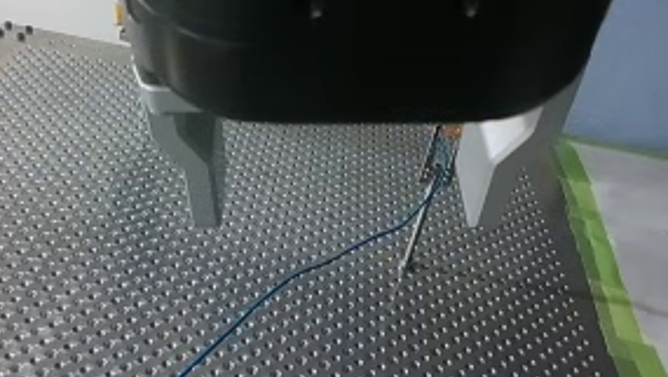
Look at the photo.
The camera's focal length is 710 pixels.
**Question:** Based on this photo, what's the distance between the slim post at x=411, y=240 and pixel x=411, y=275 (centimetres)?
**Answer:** Looks like 3.7 centimetres.

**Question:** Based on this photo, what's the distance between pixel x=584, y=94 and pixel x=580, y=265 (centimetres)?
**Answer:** Looks like 55.1 centimetres.

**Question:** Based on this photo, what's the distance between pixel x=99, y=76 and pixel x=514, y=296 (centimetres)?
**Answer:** Looks like 60.8 centimetres.

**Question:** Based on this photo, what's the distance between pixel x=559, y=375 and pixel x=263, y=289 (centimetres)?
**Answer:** Looks like 27.8 centimetres.

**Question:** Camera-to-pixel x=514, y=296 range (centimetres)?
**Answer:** The depth is 73.9 centimetres.

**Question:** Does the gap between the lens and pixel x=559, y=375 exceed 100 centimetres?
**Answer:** no

